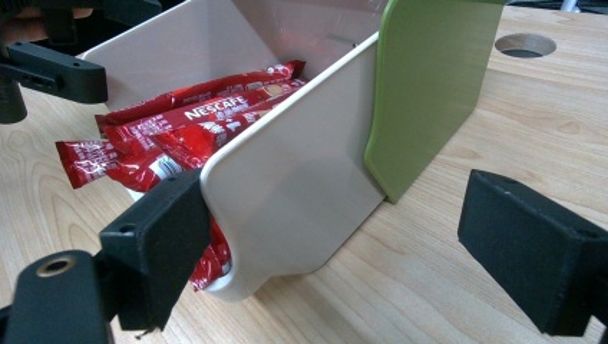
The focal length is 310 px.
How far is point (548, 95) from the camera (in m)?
0.247
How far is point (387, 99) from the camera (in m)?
0.130
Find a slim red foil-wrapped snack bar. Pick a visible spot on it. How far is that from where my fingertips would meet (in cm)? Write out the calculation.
Where the fingertips would meet: at (328, 189), depth: about 11.2 cm
Slim red foil-wrapped snack bar: at (220, 88), depth: about 19.9 cm
Forward = object depth - fingertip depth = 19.9 - 11.2 = 8.7 cm
Right of the fingertips: about -6.2 cm
Down from the fingertips: about -6.0 cm
Total distance = sqrt(forward^2 + right^2 + down^2) = sqrt(8.7^2 + (-6.2)^2 + (-6.0)^2) = 12.3 cm
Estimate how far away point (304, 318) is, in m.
0.163
